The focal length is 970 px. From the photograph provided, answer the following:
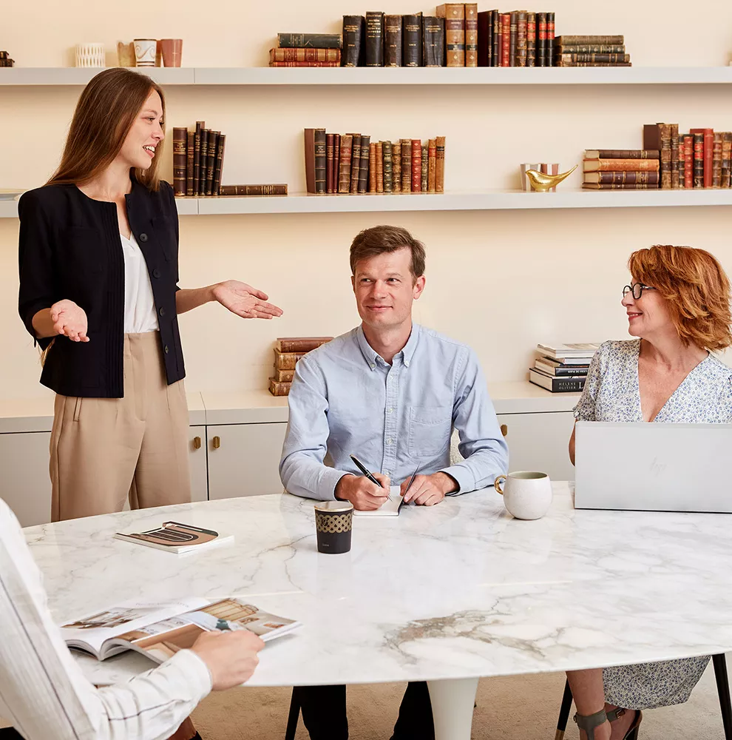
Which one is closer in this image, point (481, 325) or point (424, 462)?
point (424, 462)

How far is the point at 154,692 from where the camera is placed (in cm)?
119

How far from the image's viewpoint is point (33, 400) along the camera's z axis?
385 cm

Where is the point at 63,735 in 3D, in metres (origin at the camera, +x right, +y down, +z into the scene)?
(-0.34, 0.42, 1.10)

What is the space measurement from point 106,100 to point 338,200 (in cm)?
130

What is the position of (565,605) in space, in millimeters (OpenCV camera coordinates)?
(324, 383, 1570)

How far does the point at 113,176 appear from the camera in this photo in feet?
8.48

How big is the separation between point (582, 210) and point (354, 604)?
9.74 feet

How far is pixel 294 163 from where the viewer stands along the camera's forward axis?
12.9 ft

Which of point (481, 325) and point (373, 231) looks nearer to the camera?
point (373, 231)

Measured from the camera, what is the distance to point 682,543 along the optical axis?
1.88 metres

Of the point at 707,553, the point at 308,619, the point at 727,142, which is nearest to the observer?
the point at 308,619

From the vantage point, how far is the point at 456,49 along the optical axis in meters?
3.75

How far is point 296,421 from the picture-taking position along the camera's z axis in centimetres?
233

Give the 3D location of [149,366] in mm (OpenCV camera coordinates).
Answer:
(-575, -9, 2570)

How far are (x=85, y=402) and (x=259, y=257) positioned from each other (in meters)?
1.61

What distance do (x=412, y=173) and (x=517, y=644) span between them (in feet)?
8.78

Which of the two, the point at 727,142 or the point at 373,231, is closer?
the point at 373,231

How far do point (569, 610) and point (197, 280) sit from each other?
8.94 feet

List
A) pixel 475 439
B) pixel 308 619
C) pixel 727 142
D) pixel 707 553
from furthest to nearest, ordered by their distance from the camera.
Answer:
pixel 727 142 > pixel 475 439 > pixel 707 553 > pixel 308 619

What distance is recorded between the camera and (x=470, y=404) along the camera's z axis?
245 cm

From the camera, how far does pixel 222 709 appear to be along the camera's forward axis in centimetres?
275

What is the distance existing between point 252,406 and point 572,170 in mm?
1592
